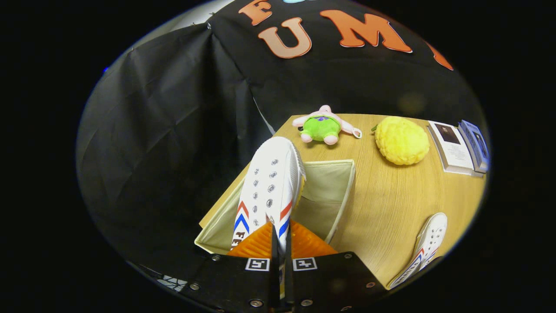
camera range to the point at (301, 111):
875 mm
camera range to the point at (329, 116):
452 mm
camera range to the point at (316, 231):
278 mm
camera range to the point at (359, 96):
579 mm
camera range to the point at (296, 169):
148 mm
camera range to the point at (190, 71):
567 mm
